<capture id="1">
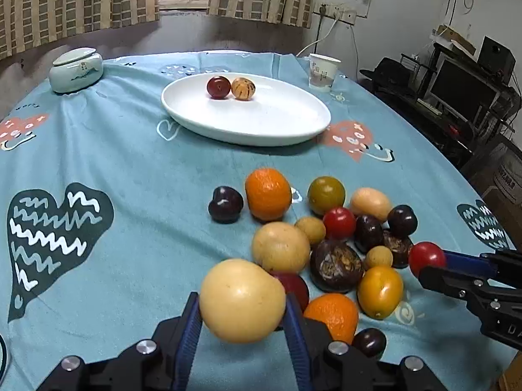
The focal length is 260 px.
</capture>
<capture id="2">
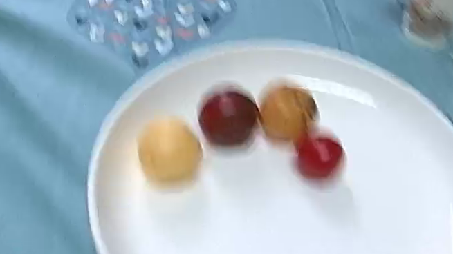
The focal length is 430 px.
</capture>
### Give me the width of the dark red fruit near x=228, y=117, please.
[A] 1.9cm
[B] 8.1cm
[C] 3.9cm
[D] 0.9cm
C

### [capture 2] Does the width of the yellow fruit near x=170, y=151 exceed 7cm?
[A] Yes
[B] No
B

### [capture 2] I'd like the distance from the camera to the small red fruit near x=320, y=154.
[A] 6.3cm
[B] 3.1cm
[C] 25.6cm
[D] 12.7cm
C

